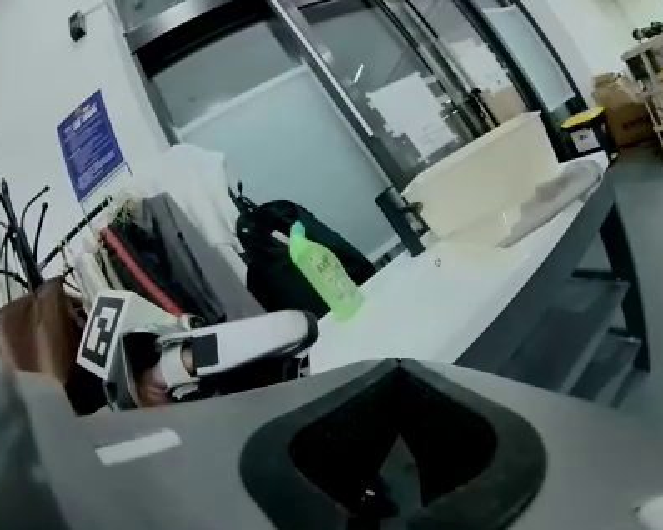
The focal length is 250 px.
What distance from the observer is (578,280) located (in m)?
0.522

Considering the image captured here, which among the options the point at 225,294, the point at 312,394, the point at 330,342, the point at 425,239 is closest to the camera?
the point at 312,394

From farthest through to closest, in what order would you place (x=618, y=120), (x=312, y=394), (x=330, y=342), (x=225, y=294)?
(x=618, y=120)
(x=225, y=294)
(x=330, y=342)
(x=312, y=394)

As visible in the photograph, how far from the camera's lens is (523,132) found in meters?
0.357

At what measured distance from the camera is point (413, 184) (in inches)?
25.97

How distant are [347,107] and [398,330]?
138.4cm

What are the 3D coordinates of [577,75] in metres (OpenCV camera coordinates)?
(2.598, -2.088, 1.445)

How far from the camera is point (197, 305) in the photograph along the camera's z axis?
0.828 meters

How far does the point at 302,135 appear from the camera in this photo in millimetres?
1402

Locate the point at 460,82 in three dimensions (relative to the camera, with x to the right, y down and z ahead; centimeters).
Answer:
(90.9, -138.3, 143.3)

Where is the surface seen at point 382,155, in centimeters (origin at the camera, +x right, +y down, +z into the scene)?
(27.8, -63.8, 137.3)

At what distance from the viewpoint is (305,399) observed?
3.08 inches

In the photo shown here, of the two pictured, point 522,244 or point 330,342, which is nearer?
point 522,244

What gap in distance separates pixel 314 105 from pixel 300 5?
0.840 m

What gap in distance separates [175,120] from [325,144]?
924 mm

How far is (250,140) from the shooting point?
1.370m

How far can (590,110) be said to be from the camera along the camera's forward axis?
52.32 inches

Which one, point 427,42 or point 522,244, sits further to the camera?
point 427,42

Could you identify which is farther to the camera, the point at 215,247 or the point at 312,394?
the point at 215,247

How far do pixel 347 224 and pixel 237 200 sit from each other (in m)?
0.702

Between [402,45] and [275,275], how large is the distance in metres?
1.857

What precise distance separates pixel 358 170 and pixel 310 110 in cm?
47.8

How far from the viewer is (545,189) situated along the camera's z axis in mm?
326
